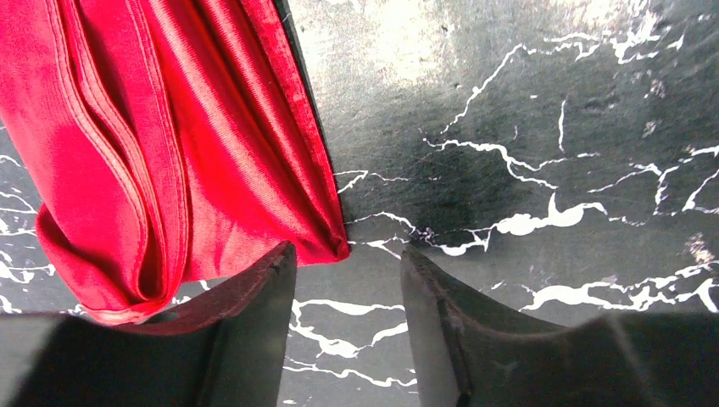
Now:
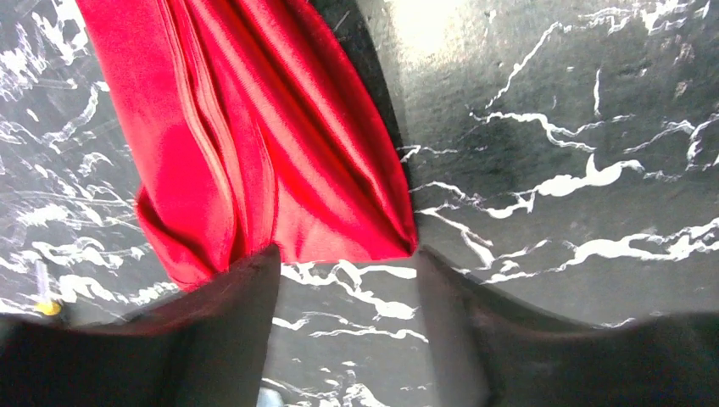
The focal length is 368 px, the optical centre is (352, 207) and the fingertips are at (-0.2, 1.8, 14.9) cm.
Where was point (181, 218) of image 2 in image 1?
[86, 234]
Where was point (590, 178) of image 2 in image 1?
[551, 219]
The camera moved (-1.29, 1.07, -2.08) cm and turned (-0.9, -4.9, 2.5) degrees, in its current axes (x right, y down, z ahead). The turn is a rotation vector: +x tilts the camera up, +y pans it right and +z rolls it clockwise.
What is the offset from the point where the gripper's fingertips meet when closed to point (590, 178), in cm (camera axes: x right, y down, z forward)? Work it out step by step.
Same point in image 1: (551, 219)
Lens distortion: small
With the camera's turn undone = (551, 219) rotated by (0.9, 4.9, -2.5) degrees = (594, 204)
Disparity in y = 204 - 178 = 26 px
Pixels from centre = 204 - 207 = -3 px
Depth = (focal length * move down - pixels from centre * move ahead) / disparity = (368 * 1.07 - (-3) * (-2.08)) / 26 = (393.76 - 6.24) / 26 = 387.52 / 26 = 14.9 cm
Right of the camera ~ 9.8 cm
Down from the camera ~ -1.2 cm
Offset = (right, down, depth) - fingertips = (9.8, -1.2, 14.9) - (-0.2, 1.8, 14.9) = (10.0, -3.0, 0.0) cm
Between the fingers? no
